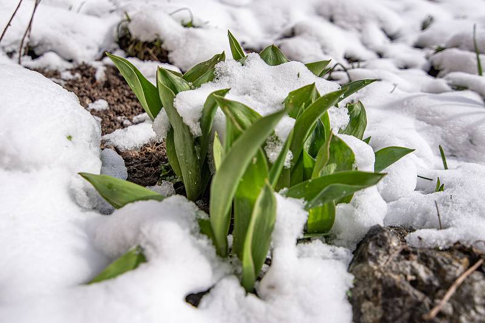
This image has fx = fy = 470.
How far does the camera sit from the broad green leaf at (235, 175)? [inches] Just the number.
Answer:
15.1
